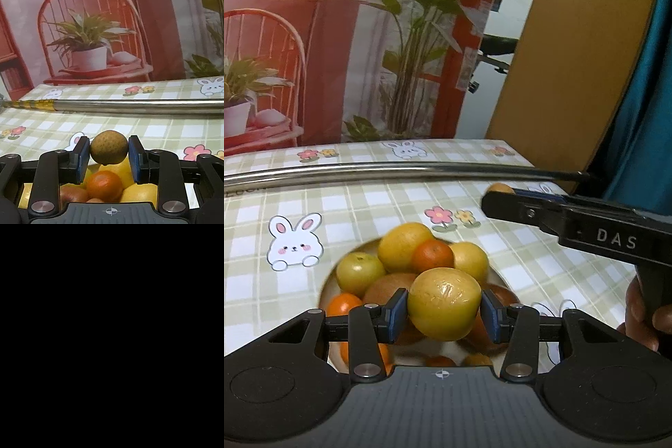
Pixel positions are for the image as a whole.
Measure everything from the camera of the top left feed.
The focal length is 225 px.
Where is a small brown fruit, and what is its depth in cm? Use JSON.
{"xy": [108, 150], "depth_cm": 14.1}
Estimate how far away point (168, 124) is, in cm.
40.3
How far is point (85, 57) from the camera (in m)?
0.868
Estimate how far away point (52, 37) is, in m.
0.876
